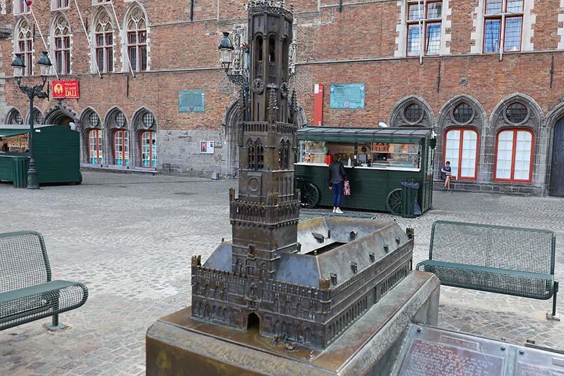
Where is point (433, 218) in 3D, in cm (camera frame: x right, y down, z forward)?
(372, 75, 1165)

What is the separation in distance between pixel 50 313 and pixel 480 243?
472 cm

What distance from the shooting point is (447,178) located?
1797cm

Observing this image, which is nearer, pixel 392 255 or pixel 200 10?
pixel 392 255

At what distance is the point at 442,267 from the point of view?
508 centimetres

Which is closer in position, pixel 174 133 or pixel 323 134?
pixel 323 134

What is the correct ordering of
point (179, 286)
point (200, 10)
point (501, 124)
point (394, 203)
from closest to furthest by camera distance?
point (179, 286), point (394, 203), point (501, 124), point (200, 10)

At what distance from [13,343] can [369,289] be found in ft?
10.3

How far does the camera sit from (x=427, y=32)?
18626 millimetres

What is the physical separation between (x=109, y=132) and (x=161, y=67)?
16.3 ft

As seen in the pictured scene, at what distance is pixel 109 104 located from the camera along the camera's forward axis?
2605 cm

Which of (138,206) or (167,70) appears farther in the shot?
(167,70)

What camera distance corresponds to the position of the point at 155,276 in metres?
6.16

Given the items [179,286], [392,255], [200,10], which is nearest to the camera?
[392,255]

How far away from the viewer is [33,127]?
1744 centimetres

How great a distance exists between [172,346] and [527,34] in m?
18.0

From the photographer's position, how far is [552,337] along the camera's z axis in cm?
443

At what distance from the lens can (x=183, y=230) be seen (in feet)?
31.0

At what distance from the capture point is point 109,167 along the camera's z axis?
2625 cm

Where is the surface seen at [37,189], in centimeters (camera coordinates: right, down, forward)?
(-855, 6, 1676)

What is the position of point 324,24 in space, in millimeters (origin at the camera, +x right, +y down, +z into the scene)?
(1818, -6937, 20224)

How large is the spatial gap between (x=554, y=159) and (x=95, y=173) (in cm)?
2148

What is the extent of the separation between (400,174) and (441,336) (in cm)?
984
